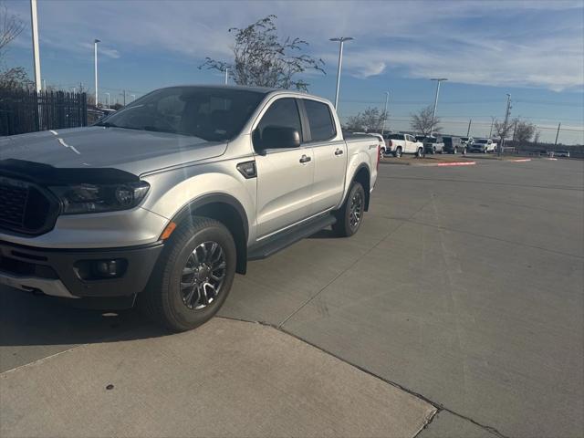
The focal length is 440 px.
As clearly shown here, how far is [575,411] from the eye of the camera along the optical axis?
2.74 meters

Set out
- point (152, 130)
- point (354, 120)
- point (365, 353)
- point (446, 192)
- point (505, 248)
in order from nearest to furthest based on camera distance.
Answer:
point (365, 353) → point (152, 130) → point (505, 248) → point (446, 192) → point (354, 120)

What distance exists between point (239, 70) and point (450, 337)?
42.4ft

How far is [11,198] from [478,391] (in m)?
3.24

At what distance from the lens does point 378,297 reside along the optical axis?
4.28m

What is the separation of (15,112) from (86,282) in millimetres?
11148

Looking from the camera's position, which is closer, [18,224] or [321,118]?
[18,224]

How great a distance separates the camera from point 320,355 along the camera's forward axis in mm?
3145

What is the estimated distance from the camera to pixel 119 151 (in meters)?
3.07

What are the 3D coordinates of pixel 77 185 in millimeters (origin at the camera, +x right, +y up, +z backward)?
(-1299, 201, -2672)

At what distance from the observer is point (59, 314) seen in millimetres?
3490

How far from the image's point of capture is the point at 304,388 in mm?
2752

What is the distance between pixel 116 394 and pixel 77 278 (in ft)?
2.39

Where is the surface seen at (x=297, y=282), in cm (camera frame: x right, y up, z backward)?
(6, -65, -452)

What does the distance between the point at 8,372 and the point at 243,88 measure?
3146 mm

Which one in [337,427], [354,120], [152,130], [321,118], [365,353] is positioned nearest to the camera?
[337,427]

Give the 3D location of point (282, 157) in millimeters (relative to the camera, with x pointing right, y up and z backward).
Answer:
(-91, 584, -4191)

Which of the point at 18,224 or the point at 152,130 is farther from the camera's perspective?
the point at 152,130

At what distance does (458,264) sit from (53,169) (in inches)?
183

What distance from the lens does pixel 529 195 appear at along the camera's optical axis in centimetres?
1320

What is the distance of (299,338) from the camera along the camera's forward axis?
3371 mm

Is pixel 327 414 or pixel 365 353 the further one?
pixel 365 353

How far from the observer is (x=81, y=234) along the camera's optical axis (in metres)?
2.65
